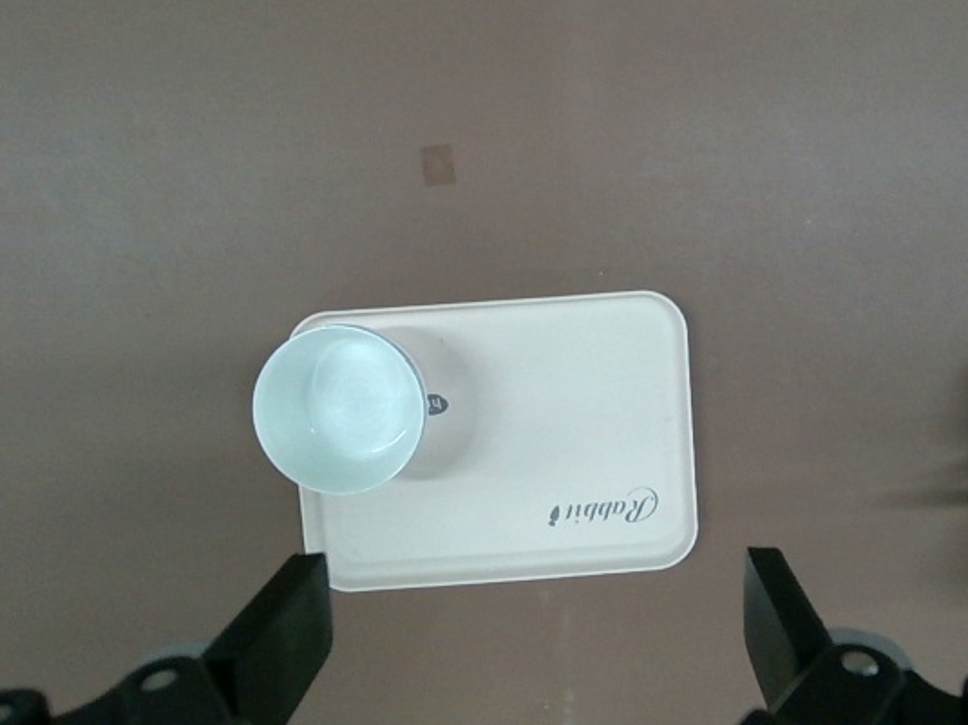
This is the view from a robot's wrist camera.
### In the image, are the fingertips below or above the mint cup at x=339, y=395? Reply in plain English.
The fingertips appear below the mint cup at x=339, y=395 in the image.

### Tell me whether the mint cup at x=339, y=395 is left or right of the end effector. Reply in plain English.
Relative to my fingers, the mint cup at x=339, y=395 is on my left.

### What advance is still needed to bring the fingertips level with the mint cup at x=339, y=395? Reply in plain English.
Ignoring sideways offset, the mint cup at x=339, y=395 is ahead of the fingertips along the tool axis by 36.3 cm.

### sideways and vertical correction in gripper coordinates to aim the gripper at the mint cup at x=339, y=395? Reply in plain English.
The in-plane displacement from the gripper axis to the mint cup at x=339, y=395 amounts to 17.6 cm left and 4.3 cm down.

